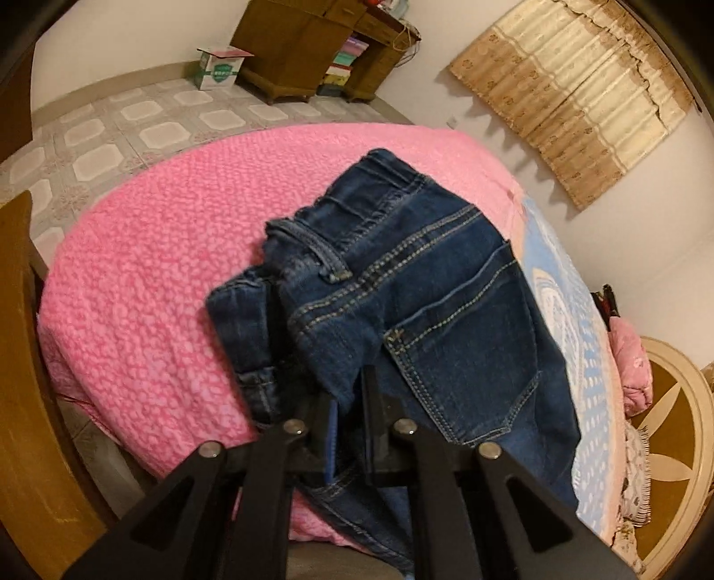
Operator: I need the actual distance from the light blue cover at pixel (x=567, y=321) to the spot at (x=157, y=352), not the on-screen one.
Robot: approx. 0.691 m
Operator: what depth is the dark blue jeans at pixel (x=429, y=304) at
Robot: approx. 0.140 m
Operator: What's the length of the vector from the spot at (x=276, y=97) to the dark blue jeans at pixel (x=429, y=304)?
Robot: approx. 1.543 m
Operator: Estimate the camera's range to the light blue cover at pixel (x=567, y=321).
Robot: approx. 0.473 m
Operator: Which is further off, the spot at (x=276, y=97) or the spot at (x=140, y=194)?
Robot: the spot at (x=276, y=97)
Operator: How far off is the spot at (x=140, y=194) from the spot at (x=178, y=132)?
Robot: approx. 0.916 m
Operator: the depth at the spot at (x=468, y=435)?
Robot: approx. 0.146 m
